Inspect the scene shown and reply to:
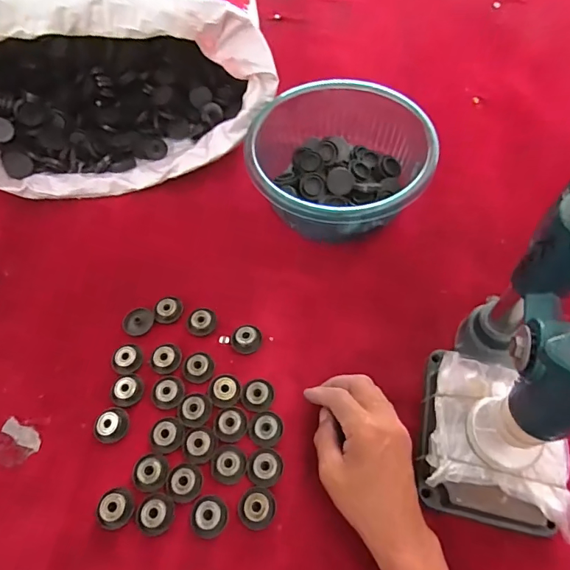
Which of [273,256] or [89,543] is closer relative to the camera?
[89,543]

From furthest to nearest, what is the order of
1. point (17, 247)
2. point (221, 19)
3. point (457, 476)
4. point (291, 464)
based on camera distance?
point (17, 247), point (221, 19), point (291, 464), point (457, 476)

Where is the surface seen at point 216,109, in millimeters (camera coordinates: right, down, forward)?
(-99, -252, 621)

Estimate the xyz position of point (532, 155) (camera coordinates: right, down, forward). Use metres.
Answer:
(0.334, -0.175, 0.583)

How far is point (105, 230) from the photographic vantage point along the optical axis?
556 millimetres

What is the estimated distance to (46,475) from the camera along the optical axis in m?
0.404

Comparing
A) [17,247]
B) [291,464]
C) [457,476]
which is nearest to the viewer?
[457,476]

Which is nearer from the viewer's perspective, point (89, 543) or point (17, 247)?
point (89, 543)

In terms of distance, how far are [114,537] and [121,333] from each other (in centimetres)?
19.6

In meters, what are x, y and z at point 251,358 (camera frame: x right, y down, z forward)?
(-0.035, 0.077, 0.454)

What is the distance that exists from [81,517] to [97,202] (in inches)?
14.56

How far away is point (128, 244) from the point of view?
0.547 meters

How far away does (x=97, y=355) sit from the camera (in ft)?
1.516

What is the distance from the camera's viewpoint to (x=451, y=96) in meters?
0.659

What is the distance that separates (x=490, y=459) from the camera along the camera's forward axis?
358 mm

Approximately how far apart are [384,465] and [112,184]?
18.54 inches

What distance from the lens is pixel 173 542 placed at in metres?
0.371

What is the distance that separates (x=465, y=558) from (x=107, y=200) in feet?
1.806

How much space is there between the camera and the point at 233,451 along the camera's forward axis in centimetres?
40.0

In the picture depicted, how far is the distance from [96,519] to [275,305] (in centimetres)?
26.2

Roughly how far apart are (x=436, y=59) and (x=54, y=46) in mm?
578

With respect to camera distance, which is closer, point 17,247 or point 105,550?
point 105,550

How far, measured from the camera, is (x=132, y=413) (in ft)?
1.403
